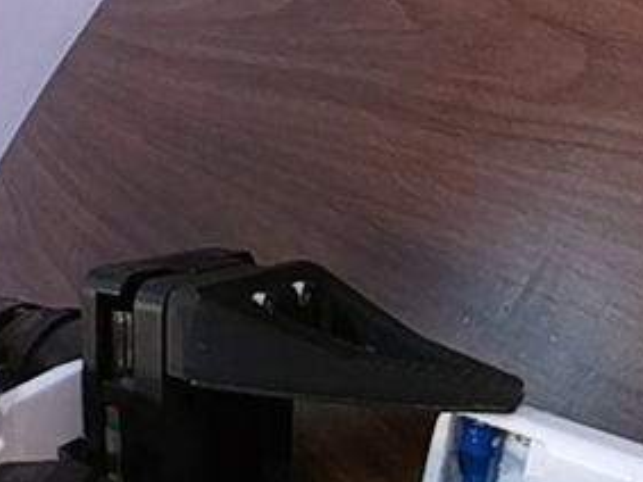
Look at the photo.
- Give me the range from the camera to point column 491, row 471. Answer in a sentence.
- The estimated depth of point column 491, row 471 from the camera is 174 millimeters.
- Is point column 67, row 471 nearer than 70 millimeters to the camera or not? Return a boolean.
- false
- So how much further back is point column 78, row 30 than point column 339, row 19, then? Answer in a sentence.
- Seen from the camera, point column 78, row 30 lies further off than point column 339, row 19 by about 241 millimeters.
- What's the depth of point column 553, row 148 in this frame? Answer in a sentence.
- The distance between the lens and point column 553, row 148 is 245 millimeters.
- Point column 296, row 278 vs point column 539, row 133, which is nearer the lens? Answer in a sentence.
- In the depth comparison of point column 296, row 278 and point column 539, row 133, the closer one is point column 296, row 278.
